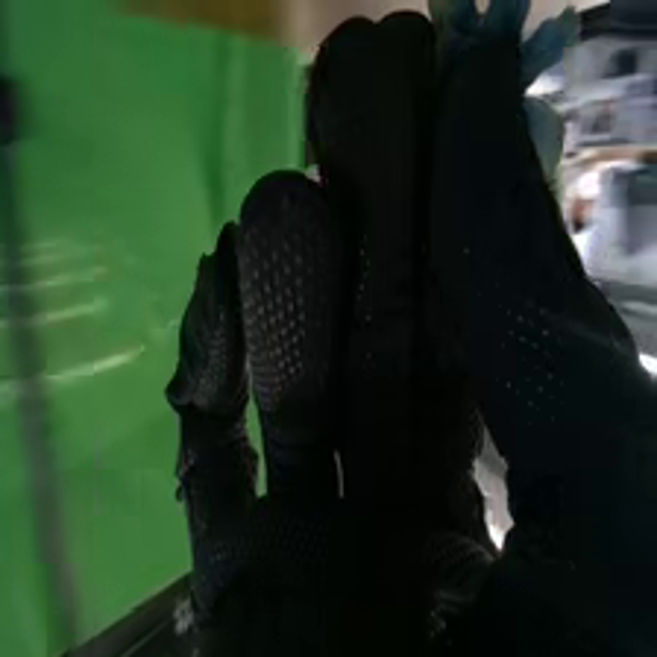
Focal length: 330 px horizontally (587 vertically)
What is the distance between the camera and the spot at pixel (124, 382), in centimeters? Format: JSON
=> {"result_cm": 112.3}
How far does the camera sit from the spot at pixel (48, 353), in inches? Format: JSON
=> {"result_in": 38.8}
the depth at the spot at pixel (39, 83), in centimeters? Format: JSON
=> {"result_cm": 88.3}
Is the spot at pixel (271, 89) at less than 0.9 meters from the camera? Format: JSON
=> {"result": false}
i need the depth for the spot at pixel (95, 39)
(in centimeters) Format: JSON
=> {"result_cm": 92.2}
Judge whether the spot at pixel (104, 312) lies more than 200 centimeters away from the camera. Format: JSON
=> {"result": false}
